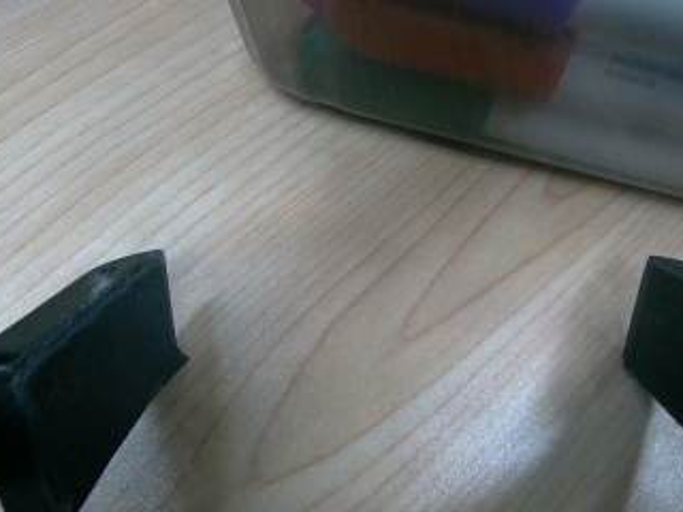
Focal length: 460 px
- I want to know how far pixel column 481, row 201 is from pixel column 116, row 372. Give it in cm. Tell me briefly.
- Around 8.7 cm, point to point.
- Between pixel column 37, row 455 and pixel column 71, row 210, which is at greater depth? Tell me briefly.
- Probably pixel column 71, row 210.
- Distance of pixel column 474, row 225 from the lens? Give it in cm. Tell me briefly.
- Pixel column 474, row 225 sits about 11.2 cm away.
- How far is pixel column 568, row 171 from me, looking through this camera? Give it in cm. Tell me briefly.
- It's 11.9 cm away.
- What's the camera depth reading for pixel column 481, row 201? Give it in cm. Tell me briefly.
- 11.4 cm or so.
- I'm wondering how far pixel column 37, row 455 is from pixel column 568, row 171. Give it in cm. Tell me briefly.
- Straight line: 12.3 cm.
